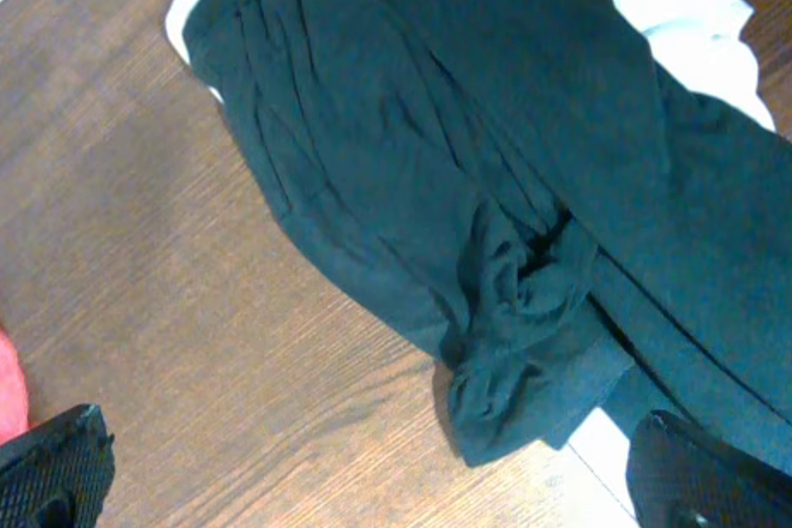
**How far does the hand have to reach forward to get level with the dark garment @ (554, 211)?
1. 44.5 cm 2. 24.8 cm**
2

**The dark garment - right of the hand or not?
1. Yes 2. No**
1

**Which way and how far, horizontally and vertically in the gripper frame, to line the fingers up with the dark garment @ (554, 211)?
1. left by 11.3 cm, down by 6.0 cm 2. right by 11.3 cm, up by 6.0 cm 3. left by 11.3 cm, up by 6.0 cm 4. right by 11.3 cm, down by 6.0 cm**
4

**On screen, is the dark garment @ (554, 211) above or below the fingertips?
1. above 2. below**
1

